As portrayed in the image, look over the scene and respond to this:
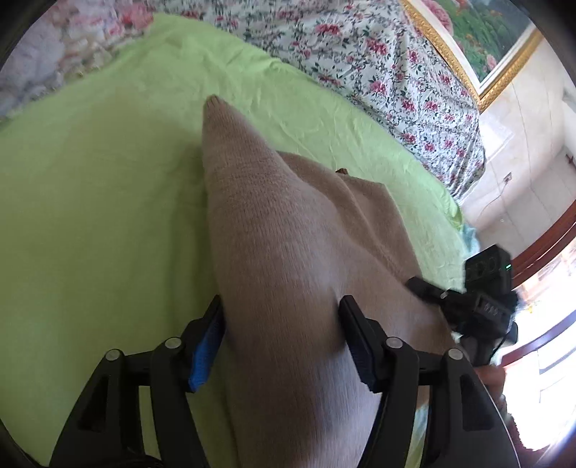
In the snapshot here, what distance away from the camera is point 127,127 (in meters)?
0.170

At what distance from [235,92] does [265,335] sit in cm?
35.5

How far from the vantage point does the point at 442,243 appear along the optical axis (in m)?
0.487

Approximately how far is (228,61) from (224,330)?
431 millimetres

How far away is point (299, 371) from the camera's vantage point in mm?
84

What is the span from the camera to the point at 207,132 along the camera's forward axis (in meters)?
0.164

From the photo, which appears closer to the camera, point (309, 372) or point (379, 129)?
point (309, 372)

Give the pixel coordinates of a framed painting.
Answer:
[478,32]

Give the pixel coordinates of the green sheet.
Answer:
(90, 187)

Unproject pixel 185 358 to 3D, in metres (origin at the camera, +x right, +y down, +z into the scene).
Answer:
(-0.036, 0.043, 0.069)

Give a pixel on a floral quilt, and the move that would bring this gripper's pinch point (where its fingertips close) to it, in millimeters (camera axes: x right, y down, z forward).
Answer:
(378,64), offset (206, -417, 204)

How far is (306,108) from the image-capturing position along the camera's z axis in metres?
0.372

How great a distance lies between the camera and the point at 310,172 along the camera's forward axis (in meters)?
0.218

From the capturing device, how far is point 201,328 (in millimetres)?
85

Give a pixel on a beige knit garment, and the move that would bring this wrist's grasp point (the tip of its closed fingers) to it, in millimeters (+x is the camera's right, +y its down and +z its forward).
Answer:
[273, 230], offset (-5, -40, -16)

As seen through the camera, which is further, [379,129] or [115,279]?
[379,129]

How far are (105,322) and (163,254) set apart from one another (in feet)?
0.213

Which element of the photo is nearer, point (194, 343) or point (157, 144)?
point (194, 343)

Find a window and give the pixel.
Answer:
(547, 324)

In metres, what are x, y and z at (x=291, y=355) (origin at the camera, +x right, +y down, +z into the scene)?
(0.004, 0.049, 0.087)

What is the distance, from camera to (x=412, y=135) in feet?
1.591

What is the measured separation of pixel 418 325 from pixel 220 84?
0.415 metres
